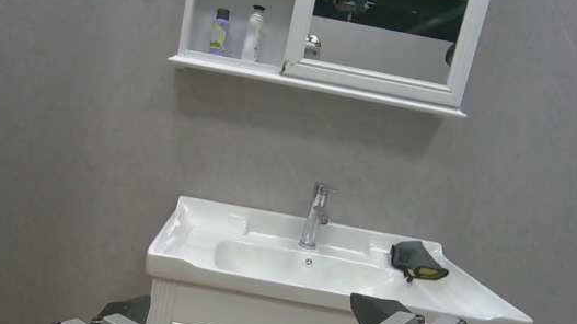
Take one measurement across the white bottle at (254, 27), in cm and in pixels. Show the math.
Actual size ≈ 14.2 cm
Opposite edges: (248, 60), (259, 6)
Size in the image = sqrt((259 - 248)^2 + (60 - 6)^2) = 55 px
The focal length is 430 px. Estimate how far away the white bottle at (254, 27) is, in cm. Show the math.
Distance from the camera = focal length * actual size / size in the image = 430 * 14.2 / 55 = 111.0 cm
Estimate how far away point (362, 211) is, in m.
1.300
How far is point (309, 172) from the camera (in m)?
1.280
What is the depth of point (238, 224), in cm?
126.7
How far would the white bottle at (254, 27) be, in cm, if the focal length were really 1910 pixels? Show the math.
Distance from the camera = focal length * actual size / size in the image = 1910 * 14.2 / 55 = 493.1 cm
